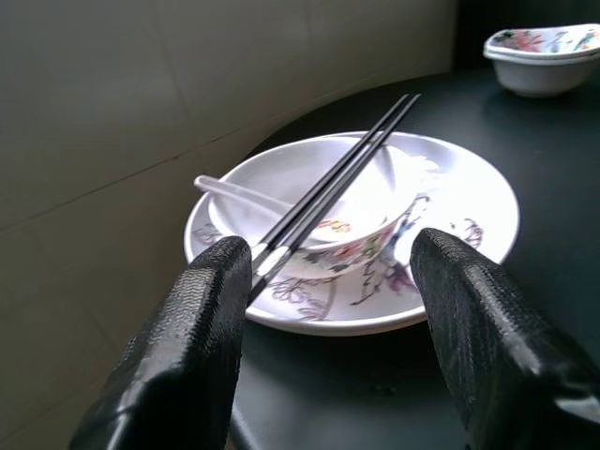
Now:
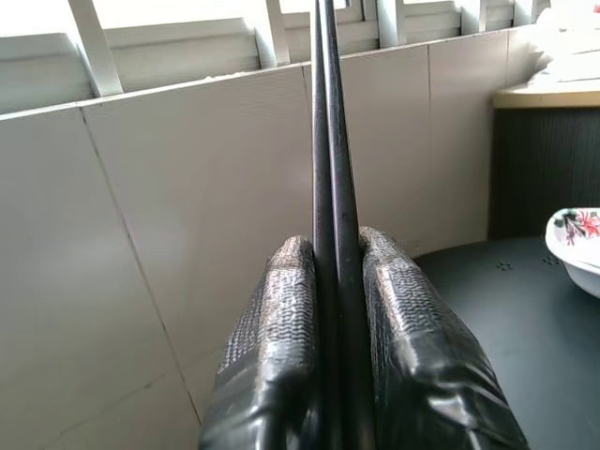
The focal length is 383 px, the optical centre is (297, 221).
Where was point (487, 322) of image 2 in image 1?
[435, 114]
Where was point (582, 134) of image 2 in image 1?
out of view
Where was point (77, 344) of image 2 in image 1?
[123, 109]
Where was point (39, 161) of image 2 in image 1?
out of view
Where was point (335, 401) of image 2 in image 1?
on the gripper
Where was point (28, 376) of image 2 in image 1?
[90, 127]
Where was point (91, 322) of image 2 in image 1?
[132, 91]
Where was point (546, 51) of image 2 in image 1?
out of view
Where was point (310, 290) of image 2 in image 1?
on the gripper
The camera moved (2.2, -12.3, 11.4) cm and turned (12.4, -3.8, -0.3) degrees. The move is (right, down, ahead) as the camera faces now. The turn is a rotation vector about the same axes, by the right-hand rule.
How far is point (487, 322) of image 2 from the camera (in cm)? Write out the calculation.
Match in image 1: (435, 114)
Lens distortion: small
With the camera's turn undone = (435, 114) rotated by (-12.4, 3.8, 0.3) degrees = (459, 199)
Disparity in y = 199 - 322 = -123 px
Pixels from centre = 199 - 221 = -22 px
Depth = (focal length * move down - pixels from centre * move ahead) / disparity = (383 * (-12.3) - (-22) * 11.4) / (-123) = (-4710.9 - (-250.8)) / (-123) = -4460.1 / (-123) = 36.3 cm
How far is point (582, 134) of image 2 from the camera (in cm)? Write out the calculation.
Match in image 1: out of view, so can't triangulate
Depth: about 50.8 cm
